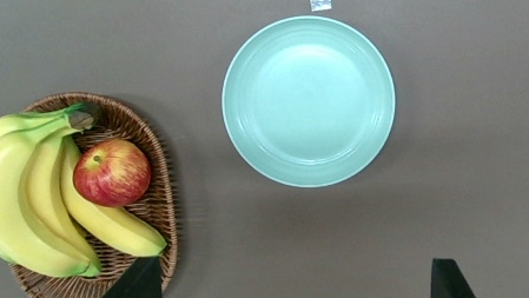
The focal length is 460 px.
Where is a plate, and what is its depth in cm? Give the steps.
Pixel: (308, 85)
Edge pixels: (223, 101), (395, 101)
Size in pixels = 395 - 223 = 172 px
Actual size ~ 19.8 cm
Depth = focal length * actual size / size in pixels = 460 * 19.8 / 172 = 53.0 cm
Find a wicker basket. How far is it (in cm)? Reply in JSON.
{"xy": [59, 296], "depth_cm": 55.5}
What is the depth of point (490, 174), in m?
0.553
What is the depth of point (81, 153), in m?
0.543
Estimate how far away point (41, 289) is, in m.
0.554
